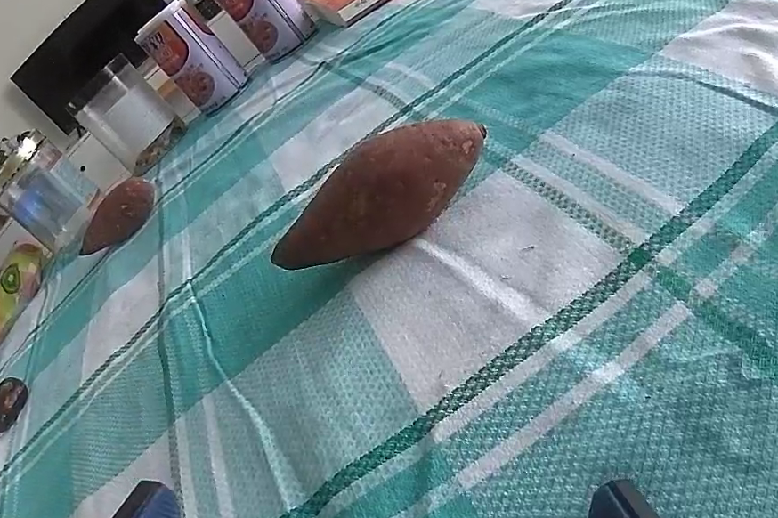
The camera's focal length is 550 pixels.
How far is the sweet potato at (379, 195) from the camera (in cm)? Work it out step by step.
Real size ≈ 4.0 cm
Edge pixels: (339, 164), (423, 230)
Size in the image = sqrt((423 - 339)^2 + (230 - 164)^2) = 107 px
Distance from the camera = focal length * real size / size in the image = 550 * 4.0 / 107 = 20.6 cm
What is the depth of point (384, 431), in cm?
16.1
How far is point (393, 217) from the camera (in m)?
0.196
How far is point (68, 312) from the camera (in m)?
0.411
